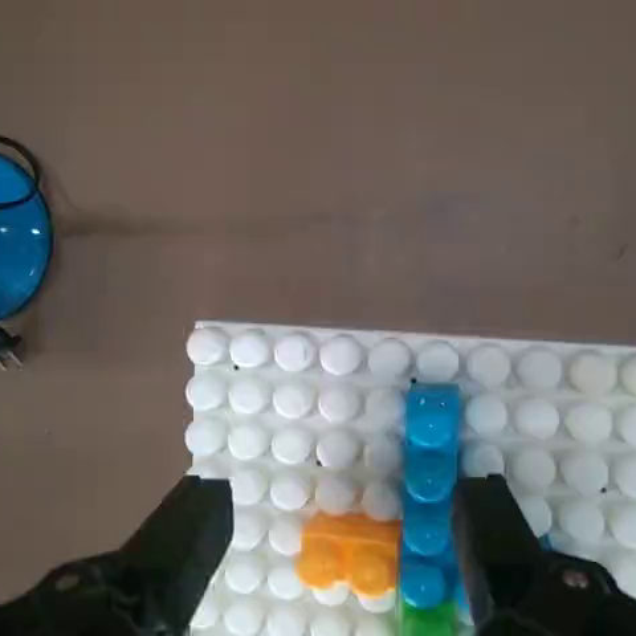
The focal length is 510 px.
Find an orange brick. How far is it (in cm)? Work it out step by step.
Pixel: (349, 549)
Endpoints: (299, 548), (396, 562)
Span in pixels = sqrt((396 - 299)**2 + (562 - 548)**2) = 98 px
Actual span ~ 6.3 cm
Depth = focal length * actual span / span in pixels = 510 * 6.3 / 98 = 32.8 cm
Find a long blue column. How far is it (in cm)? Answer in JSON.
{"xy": [429, 464], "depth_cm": 29.7}
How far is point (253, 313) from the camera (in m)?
0.379
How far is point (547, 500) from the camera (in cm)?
32.5
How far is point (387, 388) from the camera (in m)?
0.333
